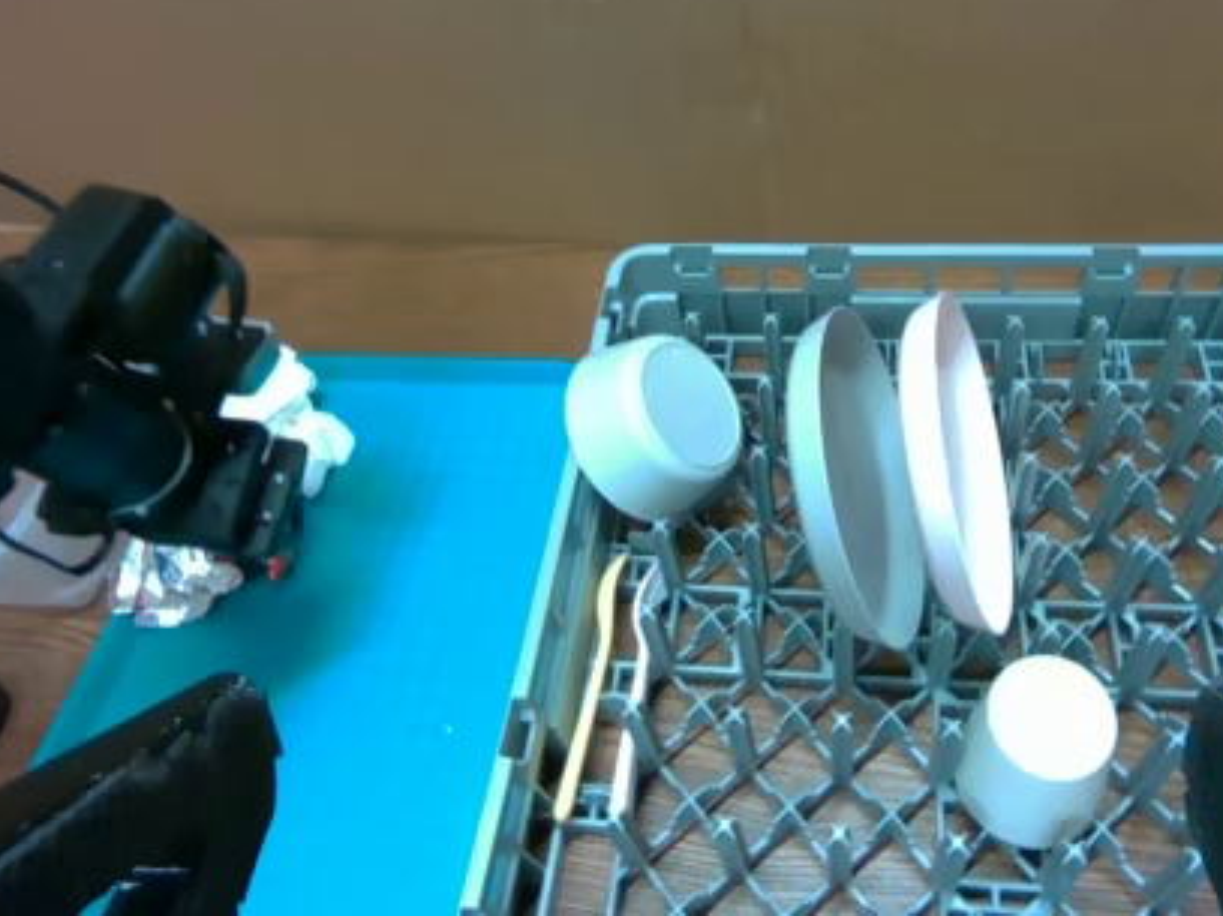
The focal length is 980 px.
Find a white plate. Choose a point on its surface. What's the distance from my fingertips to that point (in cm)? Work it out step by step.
Where the fingertips would meet: pixel (725, 729), depth ≈ 9.5 cm
White plate: pixel (872, 599), depth ≈ 49.1 cm
Ahead = object depth − fingertip depth = 49.1 − 9.5 = 39.6 cm
Right of the fingertips ≈ 7.4 cm
Down from the fingertips ≈ 8.0 cm
Straight-line distance = √(ahead² + right² + down²) = √(39.6² + 7.4² + 8.0²) = 41.1 cm
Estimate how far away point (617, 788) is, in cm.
51.3
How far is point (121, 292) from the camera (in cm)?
42.3
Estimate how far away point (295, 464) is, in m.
0.538
